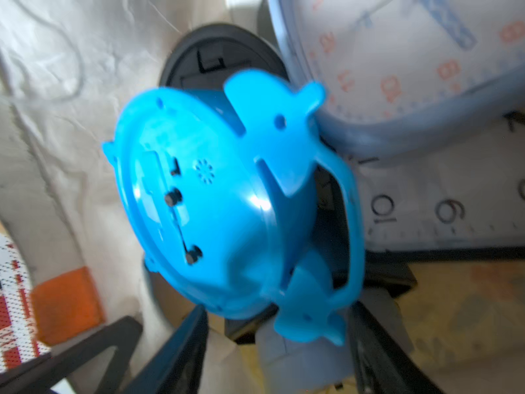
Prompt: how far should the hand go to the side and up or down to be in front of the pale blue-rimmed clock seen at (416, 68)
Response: Roughly 48 millimetres right and 90 millimetres up.

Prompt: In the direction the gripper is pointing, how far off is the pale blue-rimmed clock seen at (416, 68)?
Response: Around 23 millimetres forward.

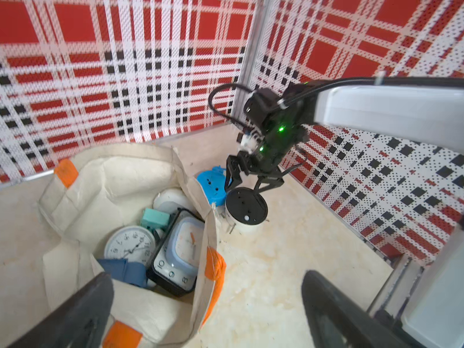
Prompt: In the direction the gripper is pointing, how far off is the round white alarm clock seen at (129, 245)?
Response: Around 243 millimetres forward.

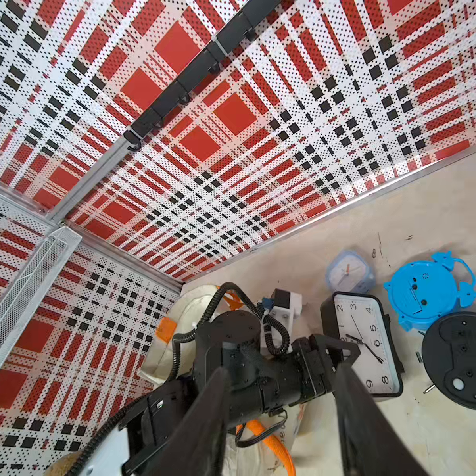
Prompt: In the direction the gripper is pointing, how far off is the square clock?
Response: Around 302 millimetres forward.

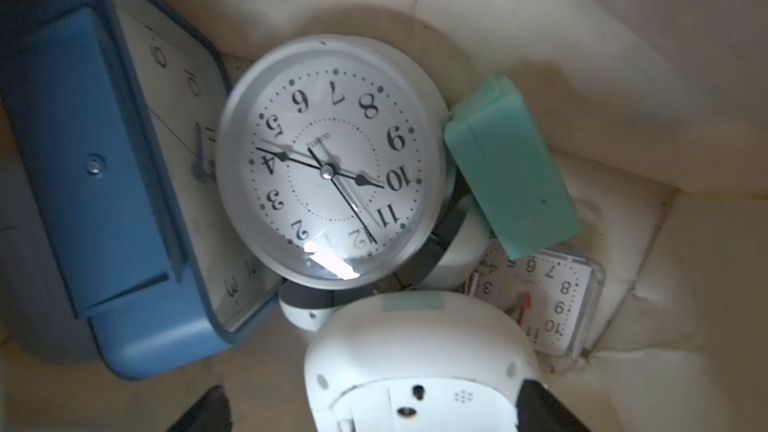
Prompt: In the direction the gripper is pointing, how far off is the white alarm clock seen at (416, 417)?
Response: Around 21 millimetres forward.

